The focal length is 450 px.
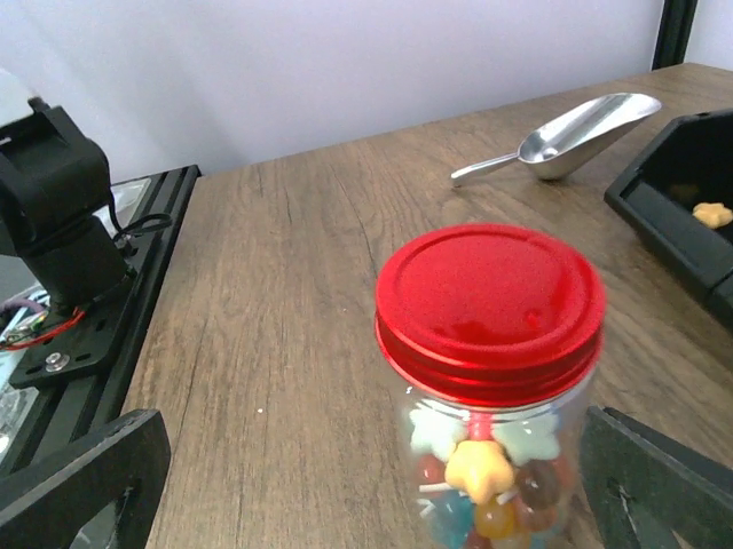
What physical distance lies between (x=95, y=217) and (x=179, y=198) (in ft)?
0.655

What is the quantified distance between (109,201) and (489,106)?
544 mm

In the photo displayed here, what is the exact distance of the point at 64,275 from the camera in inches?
13.41

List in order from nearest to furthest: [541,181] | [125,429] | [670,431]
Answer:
[125,429] < [670,431] < [541,181]

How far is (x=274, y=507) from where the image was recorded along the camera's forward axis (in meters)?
0.214

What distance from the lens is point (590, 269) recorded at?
0.124m

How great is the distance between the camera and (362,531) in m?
0.198

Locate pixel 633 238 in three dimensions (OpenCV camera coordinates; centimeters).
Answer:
(20.0, -2.7, 32.9)

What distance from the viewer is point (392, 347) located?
0.120 meters

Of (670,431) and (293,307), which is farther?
(293,307)

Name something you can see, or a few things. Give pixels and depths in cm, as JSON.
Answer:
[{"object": "jar", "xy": [490, 307], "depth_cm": 11.9}, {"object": "silvery metal scoop", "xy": [573, 135], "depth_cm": 40.6}]

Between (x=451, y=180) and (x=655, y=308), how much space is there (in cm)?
22.3

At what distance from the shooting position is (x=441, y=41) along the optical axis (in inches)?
24.10

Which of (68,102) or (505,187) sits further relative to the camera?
(68,102)

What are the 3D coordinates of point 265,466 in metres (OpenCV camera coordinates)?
(-0.052, 0.100, 0.233)

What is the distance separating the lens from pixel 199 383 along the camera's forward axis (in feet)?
0.952

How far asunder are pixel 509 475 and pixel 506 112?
553 mm

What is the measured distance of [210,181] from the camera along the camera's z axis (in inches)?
22.83
